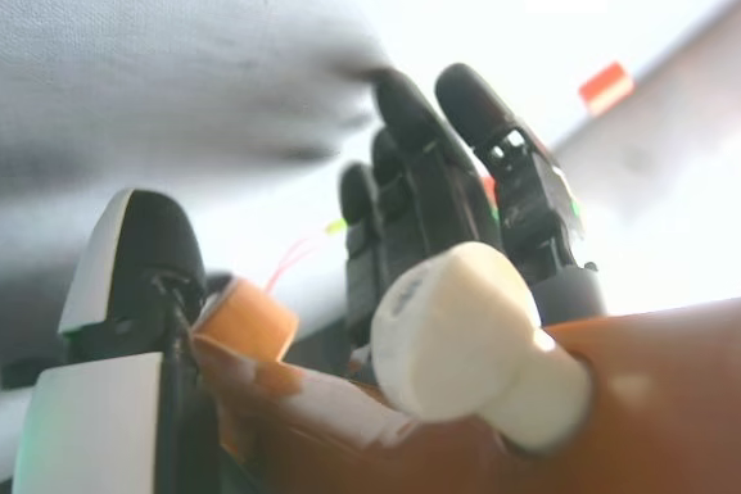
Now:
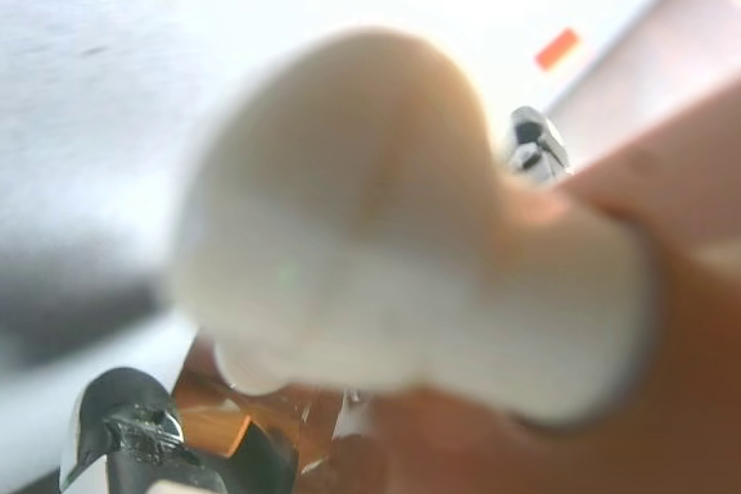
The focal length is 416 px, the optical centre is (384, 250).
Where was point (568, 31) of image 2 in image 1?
[615, 65]
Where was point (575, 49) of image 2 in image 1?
[619, 83]
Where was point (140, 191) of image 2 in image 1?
[228, 196]
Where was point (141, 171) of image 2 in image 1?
[237, 178]
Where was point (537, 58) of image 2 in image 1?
[581, 90]
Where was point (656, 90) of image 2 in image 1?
[683, 124]
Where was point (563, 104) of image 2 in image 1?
[590, 129]
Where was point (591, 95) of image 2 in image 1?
[618, 123]
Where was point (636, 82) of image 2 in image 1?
[664, 115]
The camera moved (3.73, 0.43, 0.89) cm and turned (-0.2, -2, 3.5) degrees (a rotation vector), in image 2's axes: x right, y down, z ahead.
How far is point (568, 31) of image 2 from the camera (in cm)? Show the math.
Same point in image 1: (615, 65)
Lens distortion: small
With the camera's turn undone = (615, 65) rotated by (0.2, 2, -3.5) degrees = (623, 45)
Shift in x = 623 - 568 = 55 px
Pixels from centre = 623 - 384 = 239 px
Depth = (focal length · move right - pixels from centre · move ahead) / shift = (416 · 3.73 - 239 · 0.89) / 55 = (1551.68 - 212.71) / 55 = 1338.97 / 55 = 24.3 cm
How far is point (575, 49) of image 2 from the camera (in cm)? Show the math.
Same point in image 1: (619, 83)
Lens distortion: small
With the camera's turn undone = (619, 83) rotated by (0.2, 2, -3.5) degrees = (628, 63)
Shift in x = 628 - 575 = 53 px
Pixels from centre = 628 - 384 = 244 px
Depth = (focal length · move right - pixels from centre · move ahead) / shift = (416 · 3.73 - 244 · 0.89) / 53 = (1551.68 - 217.16) / 53 = 1334.52 / 53 = 25.2 cm
